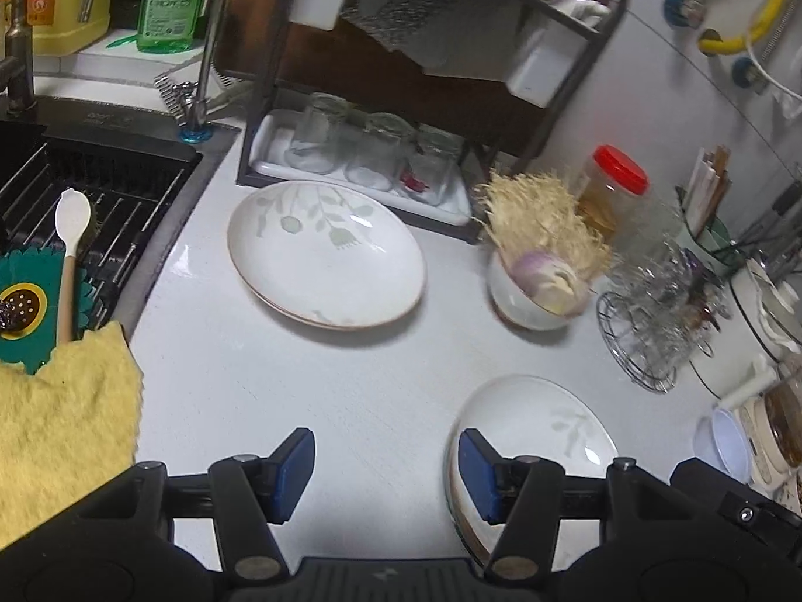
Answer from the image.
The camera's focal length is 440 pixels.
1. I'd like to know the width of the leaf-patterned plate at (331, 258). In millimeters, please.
That'd be about 182 mm.
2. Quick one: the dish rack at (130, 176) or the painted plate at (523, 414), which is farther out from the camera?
The dish rack, I'd say.
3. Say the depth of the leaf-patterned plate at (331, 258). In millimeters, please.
Approximately 416 mm.
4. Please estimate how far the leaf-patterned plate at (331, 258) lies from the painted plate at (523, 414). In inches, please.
Estimated: 9.0 in.
